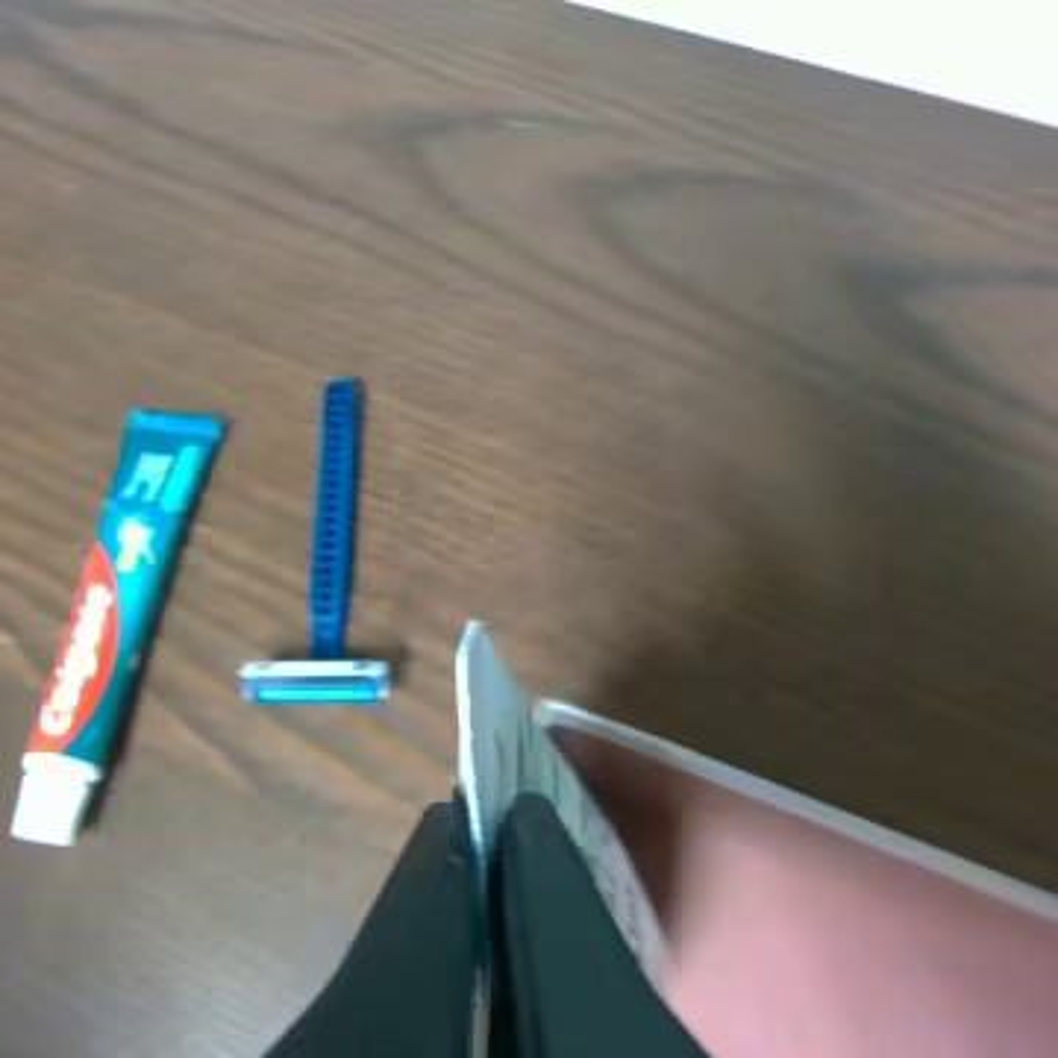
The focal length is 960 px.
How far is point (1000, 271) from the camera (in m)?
0.351
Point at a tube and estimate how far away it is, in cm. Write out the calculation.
Pixel: (171, 442)
Edge pixels: (37, 841), (179, 414)
Size in pixels = √((179 − 37)² + (841 − 414)²) = 450 px
Physical size ≈ 14.5 cm
Depth = focal length × physical size / size in pixels = 960 × 14.5 / 450 = 30.9 cm
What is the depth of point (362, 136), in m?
0.391
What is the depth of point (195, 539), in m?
0.325
